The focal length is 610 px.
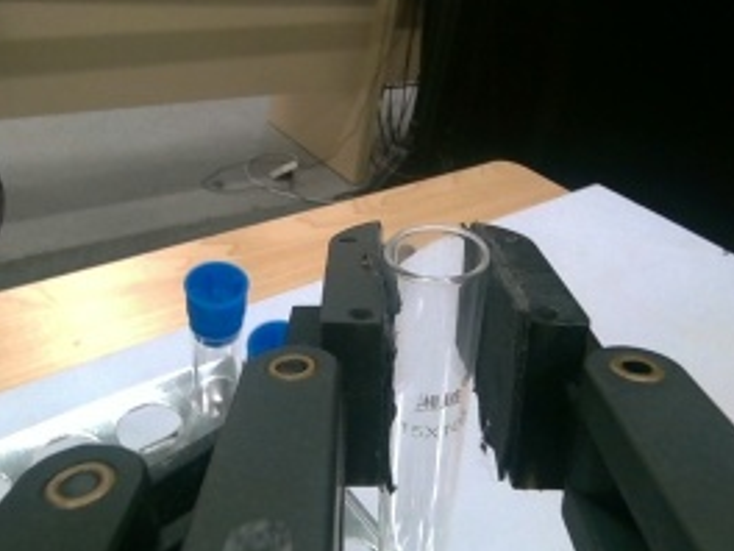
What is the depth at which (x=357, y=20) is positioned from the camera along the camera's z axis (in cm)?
168.9

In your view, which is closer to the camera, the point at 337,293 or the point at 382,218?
the point at 337,293

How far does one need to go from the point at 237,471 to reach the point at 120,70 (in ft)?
5.020

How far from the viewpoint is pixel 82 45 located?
1.308 metres

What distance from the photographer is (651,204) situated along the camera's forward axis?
3.866 ft

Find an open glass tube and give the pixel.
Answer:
(432, 352)

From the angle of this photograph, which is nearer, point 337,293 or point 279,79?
point 337,293

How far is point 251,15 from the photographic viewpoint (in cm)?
150.3

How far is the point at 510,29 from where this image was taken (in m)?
1.325

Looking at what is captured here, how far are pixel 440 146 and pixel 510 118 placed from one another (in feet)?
0.575

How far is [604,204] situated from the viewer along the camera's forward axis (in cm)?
53.0

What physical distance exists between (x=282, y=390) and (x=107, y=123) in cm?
234.1

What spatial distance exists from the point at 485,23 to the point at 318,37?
0.521 meters

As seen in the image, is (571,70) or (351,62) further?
(351,62)

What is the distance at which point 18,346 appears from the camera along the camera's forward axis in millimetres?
320

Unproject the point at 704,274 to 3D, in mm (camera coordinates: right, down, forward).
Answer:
(255, -1, 456)

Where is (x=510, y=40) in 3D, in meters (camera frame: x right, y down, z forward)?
(0.318, -0.524, 1.335)

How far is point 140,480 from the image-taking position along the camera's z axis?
0.061 metres
